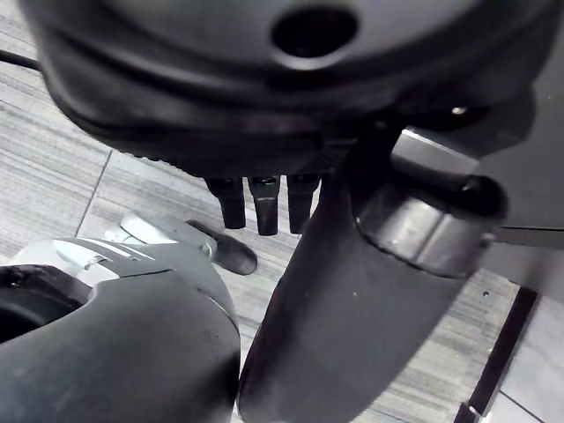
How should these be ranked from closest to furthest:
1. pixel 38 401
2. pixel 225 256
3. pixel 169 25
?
1. pixel 169 25
2. pixel 38 401
3. pixel 225 256

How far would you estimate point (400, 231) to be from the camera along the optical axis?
0.048m

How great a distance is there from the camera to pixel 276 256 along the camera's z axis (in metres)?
0.617

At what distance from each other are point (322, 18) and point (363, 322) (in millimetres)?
59

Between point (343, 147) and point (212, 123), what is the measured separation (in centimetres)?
3.2

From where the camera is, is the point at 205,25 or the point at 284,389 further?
the point at 284,389

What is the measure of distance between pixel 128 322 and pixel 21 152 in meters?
0.696

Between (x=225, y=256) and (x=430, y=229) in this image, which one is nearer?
(x=430, y=229)

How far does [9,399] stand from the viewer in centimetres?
6.6

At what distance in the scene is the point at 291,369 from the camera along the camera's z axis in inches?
3.19

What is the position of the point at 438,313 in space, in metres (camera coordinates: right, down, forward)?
(0.033, 0.021, 0.062)

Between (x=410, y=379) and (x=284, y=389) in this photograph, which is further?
(x=410, y=379)

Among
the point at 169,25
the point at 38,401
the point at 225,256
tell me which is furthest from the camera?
the point at 225,256

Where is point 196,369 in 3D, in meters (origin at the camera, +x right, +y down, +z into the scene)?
(-0.044, 0.066, 0.120)

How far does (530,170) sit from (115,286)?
0.280 metres

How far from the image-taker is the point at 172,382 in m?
0.107

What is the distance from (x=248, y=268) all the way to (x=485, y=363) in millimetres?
656

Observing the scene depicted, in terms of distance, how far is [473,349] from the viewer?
683mm

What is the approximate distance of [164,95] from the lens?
0.054 meters

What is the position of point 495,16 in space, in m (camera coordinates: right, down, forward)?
(0.034, -0.035, 0.044)

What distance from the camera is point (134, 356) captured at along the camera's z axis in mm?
103

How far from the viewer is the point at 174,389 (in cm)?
10.6

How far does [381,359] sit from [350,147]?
0.053 meters
